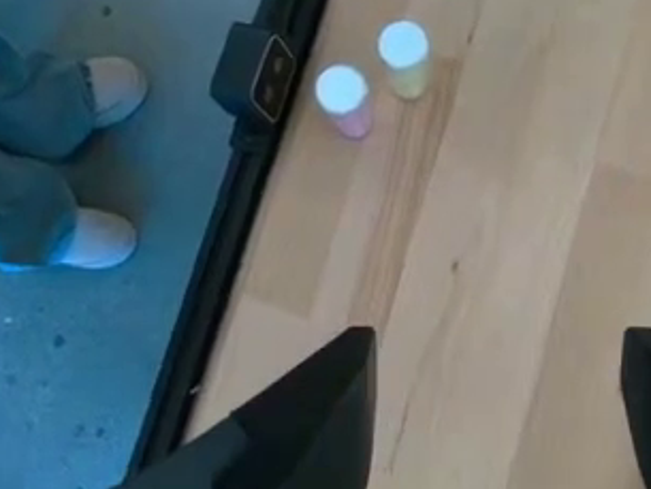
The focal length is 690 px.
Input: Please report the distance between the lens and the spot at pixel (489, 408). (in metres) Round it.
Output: 0.40 m
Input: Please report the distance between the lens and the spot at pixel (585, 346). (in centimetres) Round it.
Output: 39 cm
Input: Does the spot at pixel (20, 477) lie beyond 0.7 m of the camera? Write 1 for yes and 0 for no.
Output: 1
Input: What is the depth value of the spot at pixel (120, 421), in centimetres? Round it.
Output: 130 cm
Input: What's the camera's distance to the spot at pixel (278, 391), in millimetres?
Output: 81 mm
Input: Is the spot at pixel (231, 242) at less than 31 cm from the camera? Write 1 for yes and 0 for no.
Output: 0
